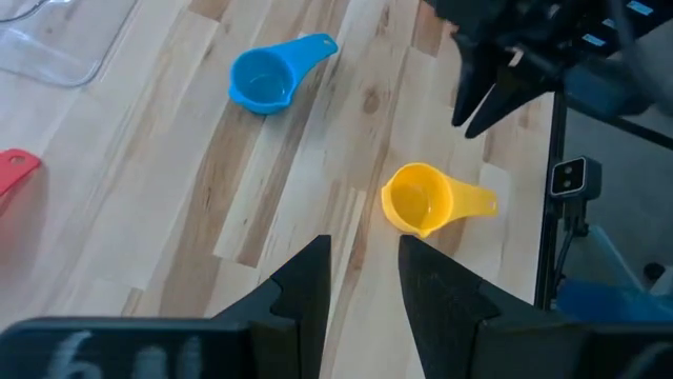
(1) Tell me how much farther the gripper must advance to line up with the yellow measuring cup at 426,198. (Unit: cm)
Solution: 26.4 centimeters
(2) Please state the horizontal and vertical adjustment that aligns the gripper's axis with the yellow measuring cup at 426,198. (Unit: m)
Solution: right 0.088 meters / down 0.083 meters
